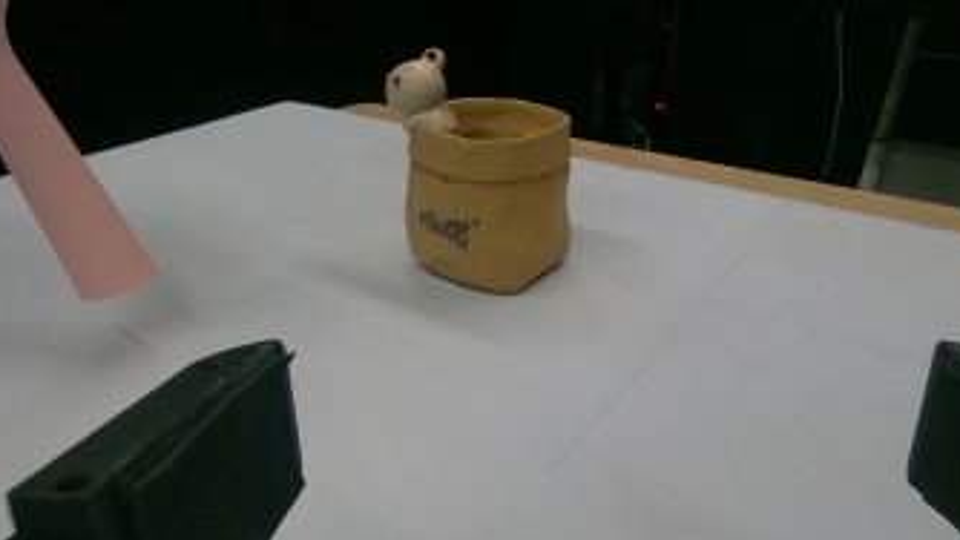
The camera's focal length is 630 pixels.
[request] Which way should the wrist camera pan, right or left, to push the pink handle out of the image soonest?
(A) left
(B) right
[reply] (B)
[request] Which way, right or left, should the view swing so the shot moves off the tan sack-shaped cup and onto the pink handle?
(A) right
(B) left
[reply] (B)
